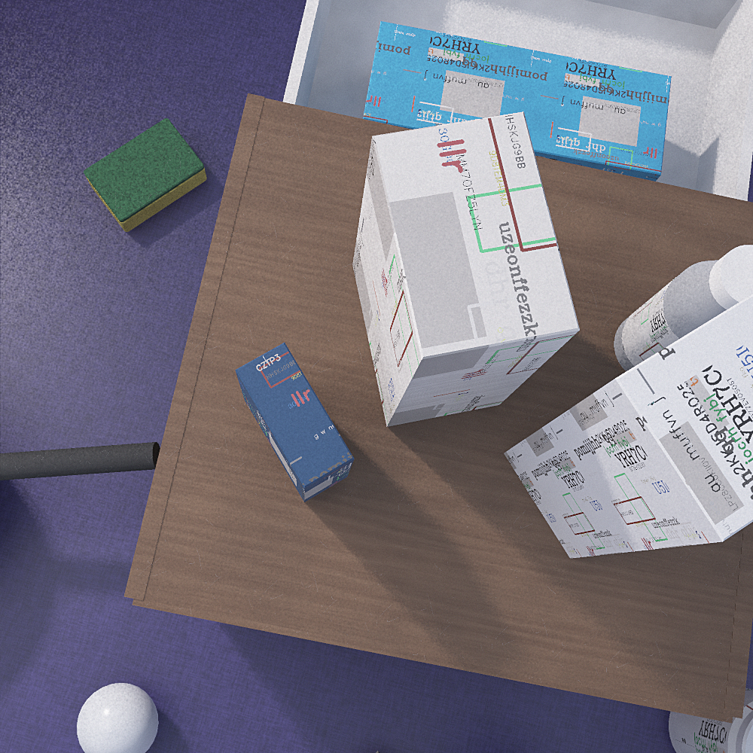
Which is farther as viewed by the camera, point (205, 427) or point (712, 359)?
point (205, 427)

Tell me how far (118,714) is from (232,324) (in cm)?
40.1

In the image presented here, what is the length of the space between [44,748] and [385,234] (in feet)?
2.093

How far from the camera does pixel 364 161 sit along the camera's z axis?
1.971 feet

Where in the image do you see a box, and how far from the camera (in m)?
[653, 449], 0.367 m

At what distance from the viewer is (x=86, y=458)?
0.768 metres

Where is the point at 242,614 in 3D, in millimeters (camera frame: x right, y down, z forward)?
(-74, 132, 538)

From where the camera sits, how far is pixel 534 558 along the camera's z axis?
55.7 cm

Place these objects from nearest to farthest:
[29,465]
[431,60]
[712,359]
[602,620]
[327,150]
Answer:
[712,359], [602,620], [327,150], [431,60], [29,465]

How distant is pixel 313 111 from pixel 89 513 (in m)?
0.465

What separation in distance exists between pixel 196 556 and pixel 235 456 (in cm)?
6.0

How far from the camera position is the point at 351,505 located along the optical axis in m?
0.555

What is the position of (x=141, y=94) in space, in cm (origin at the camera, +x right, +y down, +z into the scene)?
(-23.7, -28.5, 98.3)

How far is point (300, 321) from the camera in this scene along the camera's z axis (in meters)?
0.576

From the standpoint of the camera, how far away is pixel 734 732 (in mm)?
761

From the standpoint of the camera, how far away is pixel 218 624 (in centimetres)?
87.9

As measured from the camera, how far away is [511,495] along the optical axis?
563 millimetres

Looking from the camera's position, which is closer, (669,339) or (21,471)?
(669,339)
